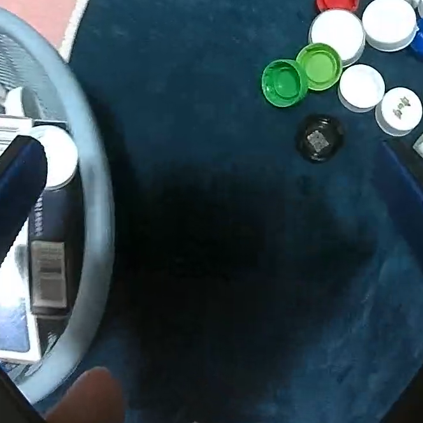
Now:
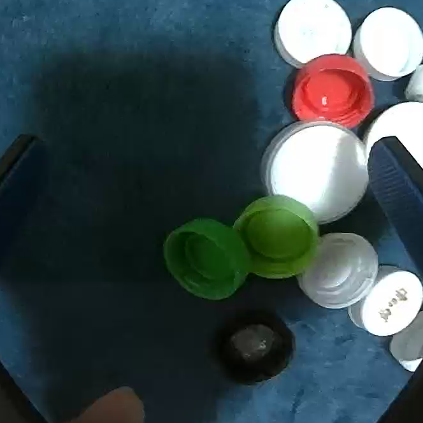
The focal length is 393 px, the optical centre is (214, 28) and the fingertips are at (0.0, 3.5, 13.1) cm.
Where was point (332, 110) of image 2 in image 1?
[338, 4]
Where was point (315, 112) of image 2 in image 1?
[329, 6]
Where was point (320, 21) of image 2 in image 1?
out of view
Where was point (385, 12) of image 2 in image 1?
out of view
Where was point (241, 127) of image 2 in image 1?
[293, 23]
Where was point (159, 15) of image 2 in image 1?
out of view
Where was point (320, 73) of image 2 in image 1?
out of view
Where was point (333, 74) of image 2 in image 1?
out of view
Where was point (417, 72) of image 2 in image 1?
out of view
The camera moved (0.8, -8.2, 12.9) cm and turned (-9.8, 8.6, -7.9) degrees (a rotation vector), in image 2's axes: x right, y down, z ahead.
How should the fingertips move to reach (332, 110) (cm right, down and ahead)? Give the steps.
Match in image 1: (338, 4)
Lens distortion: small
Without the rotation = (338, 4) rotated by (9.8, -8.6, 7.9) degrees = (284, -49)
Parallax in y = -49 - 110 = -159 px
Pixels from centre = -49 - 28 = -77 px
Depth = (focal length * move down - pixels from centre * move ahead) / parallax = (393 * (-8.2) - (-77) * 12.9) / (-159) = (-3222.6 - (-993.3)) / (-159) = -2229.3 / (-159) = 14.0 cm
Right of the camera: about 4.4 cm
Down from the camera: about 3.1 cm
From the fingertips = (right, down, depth) - fingertips = (4.4, 3.1, 14.0) - (0.0, 3.5, 13.1) = (4.4, -0.4, 0.9) cm
If I closed now, would that point be between the fingertips? maybe
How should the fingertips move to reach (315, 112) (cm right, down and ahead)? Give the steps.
Match in image 1: (329, 6)
Lens distortion: small
Without the rotation = (329, 6) rotated by (9.8, -8.6, 7.9) degrees = (275, -49)
Parallax in y = -49 - 112 = -161 px
Pixels from centre = -49 - 28 = -77 px
Depth = (focal length * move down - pixels from centre * move ahead) / parallax = (393 * (-8.2) - (-77) * 12.9) / (-161) = (-3222.6 - (-993.3)) / (-161) = -2229.3 / (-161) = 13.8 cm
Right of the camera: about 3.7 cm
Down from the camera: about 3.1 cm
From the fingertips = (right, down, depth) - fingertips = (3.7, 3.1, 13.8) - (0.0, 3.5, 13.1) = (3.7, -0.4, 0.7) cm
If I closed now, would that point be between the fingertips? maybe
